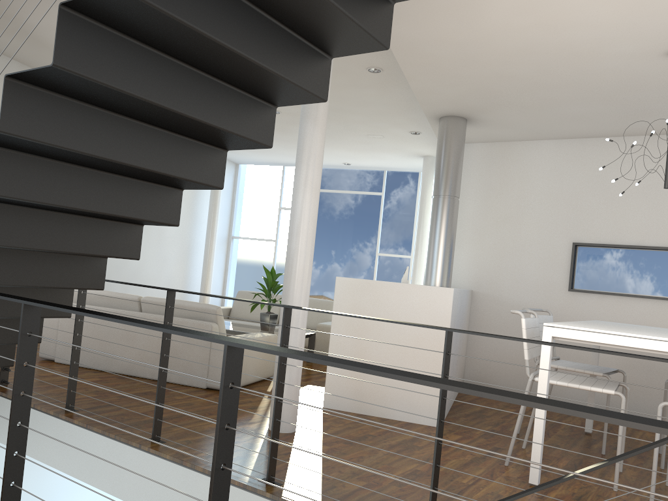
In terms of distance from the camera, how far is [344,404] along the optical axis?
3662 millimetres

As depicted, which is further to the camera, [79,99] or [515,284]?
[515,284]

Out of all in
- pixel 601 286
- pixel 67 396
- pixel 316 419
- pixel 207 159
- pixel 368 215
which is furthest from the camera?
pixel 368 215

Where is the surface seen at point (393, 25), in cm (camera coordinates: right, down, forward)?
(32, -127, 306)

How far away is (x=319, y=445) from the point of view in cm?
287

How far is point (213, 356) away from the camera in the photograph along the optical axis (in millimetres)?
3878

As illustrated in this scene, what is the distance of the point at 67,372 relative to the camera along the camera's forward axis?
400 cm

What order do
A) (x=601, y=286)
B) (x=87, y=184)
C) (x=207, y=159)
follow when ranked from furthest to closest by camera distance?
(x=601, y=286)
(x=207, y=159)
(x=87, y=184)

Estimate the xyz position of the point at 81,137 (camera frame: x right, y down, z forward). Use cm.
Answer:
(-82, -42, 189)

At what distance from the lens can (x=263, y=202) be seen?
8758 millimetres

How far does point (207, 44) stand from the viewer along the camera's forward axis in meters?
1.72

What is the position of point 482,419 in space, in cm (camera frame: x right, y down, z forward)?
(98, 102, 381)

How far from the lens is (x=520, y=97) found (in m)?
3.99

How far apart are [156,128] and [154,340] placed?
223cm

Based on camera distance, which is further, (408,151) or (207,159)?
(408,151)

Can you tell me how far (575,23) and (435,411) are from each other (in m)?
2.25

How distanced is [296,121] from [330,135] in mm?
564

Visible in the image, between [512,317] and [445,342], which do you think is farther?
[512,317]

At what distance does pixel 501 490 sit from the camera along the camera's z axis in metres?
2.49

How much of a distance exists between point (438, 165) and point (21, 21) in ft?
10.5

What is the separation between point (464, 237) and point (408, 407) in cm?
225

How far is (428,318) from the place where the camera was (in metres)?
3.54

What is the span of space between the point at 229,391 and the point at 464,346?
4112 mm
